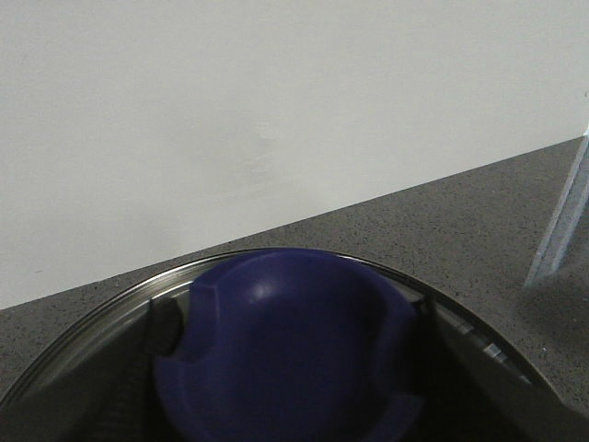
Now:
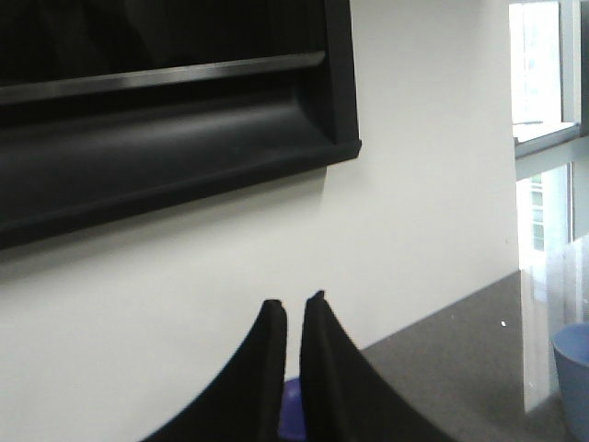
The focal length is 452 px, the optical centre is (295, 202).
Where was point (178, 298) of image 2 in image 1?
[95, 52]
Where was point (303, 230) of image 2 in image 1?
out of view
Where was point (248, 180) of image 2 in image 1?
out of view
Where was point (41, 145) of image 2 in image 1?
out of view
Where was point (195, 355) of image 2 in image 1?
[124, 153]
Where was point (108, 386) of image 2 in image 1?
out of view
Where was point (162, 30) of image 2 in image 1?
out of view
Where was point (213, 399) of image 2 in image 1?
on the gripper
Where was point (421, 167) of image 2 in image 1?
out of view
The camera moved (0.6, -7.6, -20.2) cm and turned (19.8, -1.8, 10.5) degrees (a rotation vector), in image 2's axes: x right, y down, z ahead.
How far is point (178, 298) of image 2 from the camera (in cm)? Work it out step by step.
In image 1: (95, 52)
Lens distortion: small
Without the rotation = (95, 52) rotated by (-19.8, 1.8, -10.5) degrees = (110, 249)
Parallax in x = 110 - 178 = -68 px
Pixels from centre = 110 - 295 = -185 px
Depth = (focal length · move right - pixels from centre · move ahead) / parallax = (452 · 0.6 - (-185) · (-20.2)) / (-68) = (271.2 - 3737) / (-68) = -3465.8 / (-68) = 51.0 cm
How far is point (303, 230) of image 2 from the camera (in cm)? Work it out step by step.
In image 1: out of view, so can't triangulate
Depth by eye ≈ 59.2 cm
